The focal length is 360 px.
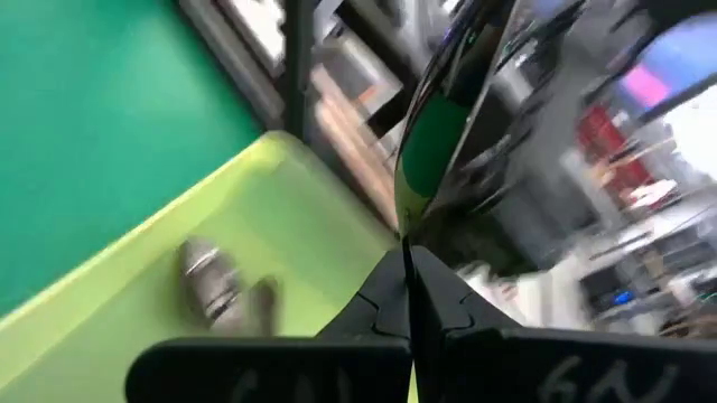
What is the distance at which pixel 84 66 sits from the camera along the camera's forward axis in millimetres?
224

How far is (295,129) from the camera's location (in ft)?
0.97

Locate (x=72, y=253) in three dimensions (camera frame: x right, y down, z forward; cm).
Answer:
(-13.5, 2.4, 16.7)

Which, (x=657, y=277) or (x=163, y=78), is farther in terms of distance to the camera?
(x=657, y=277)

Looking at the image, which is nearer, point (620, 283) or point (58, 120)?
point (58, 120)

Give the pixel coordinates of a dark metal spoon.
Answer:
(449, 133)

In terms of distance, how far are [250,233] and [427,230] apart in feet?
0.42

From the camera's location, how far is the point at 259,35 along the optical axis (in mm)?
355

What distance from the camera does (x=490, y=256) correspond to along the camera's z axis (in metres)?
0.26

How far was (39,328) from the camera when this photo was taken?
0.14 m

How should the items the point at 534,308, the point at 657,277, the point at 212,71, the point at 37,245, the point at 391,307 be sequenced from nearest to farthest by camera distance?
the point at 391,307 < the point at 37,245 < the point at 212,71 < the point at 534,308 < the point at 657,277

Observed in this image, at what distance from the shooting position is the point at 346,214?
0.767ft

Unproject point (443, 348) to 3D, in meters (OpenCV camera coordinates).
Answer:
(0.015, 0.027, 0.066)

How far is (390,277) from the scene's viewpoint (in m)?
0.08

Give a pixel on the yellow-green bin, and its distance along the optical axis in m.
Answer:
(280, 191), 0.235 m

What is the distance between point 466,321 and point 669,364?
3.1 cm

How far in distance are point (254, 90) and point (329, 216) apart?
0.15 meters

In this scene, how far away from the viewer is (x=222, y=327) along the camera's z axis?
7.44 inches

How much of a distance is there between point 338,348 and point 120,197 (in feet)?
0.68
